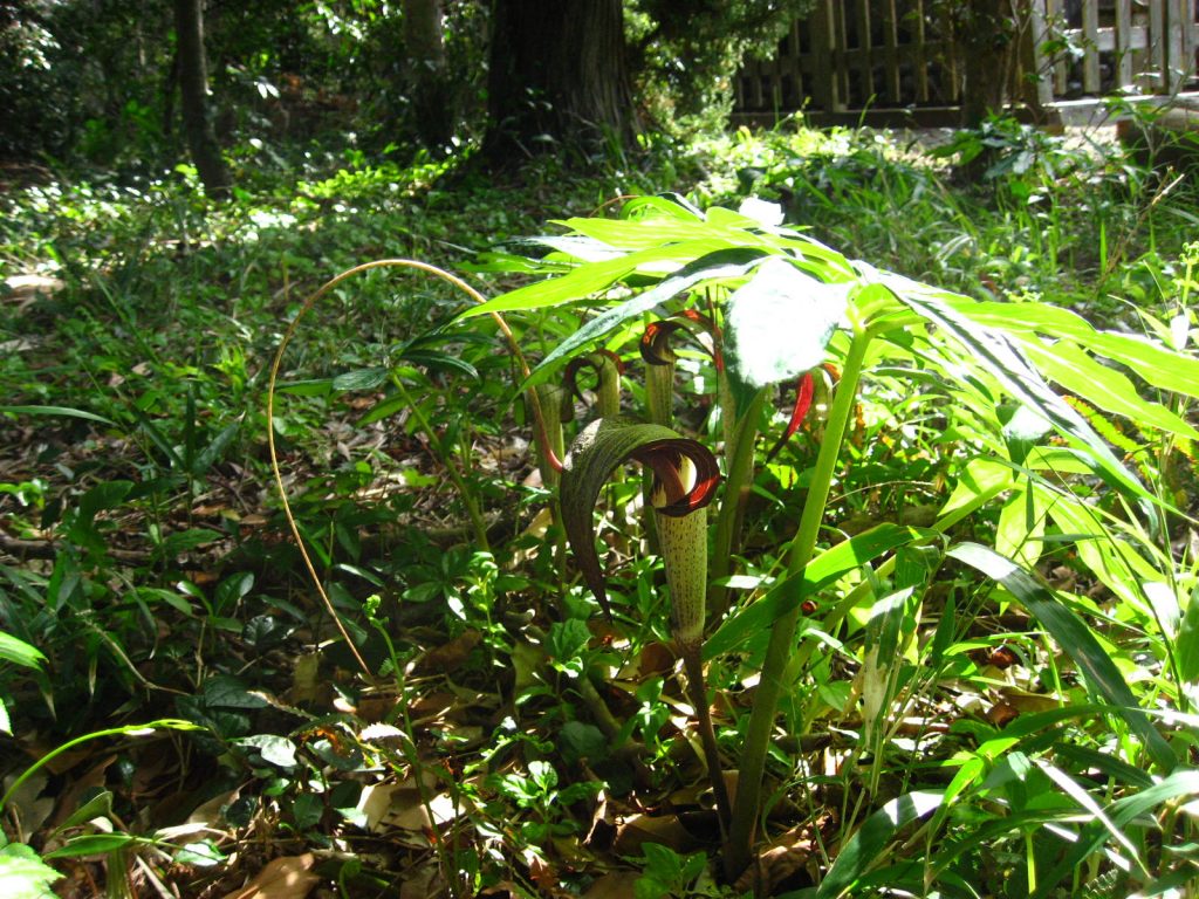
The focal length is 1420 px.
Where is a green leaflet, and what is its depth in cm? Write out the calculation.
Location: (598, 276)
Edge pixels: (454, 318), (759, 252)
Apparent size = √((759 − 454)² + (318 − 252)²) = 312 px
Real size ≈ 13.1 cm
Distance from the camera = focal length × real size / apparent size = 1420 × 13.1 / 312 = 59.6 cm
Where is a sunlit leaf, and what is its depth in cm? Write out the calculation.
Location: (651, 300)
Edge pixels: (529, 379), (756, 249)
Apparent size = √((756 − 529)² + (379 − 249)²) = 262 px
Real size ≈ 10.0 cm
Distance from the camera = focal length × real size / apparent size = 1420 × 10.0 / 262 = 54.2 cm
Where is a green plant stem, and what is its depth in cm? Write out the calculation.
Location: (792, 618)
Edge pixels: (730, 878), (858, 327)
Apparent size = √((858 − 730)² + (878 − 327)²) = 566 px
Real size ≈ 26.3 cm
Distance from the camera = focal length × real size / apparent size = 1420 × 26.3 / 566 = 66.0 cm
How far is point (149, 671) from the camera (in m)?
0.903
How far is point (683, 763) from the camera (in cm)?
80.3
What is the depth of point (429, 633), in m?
0.957
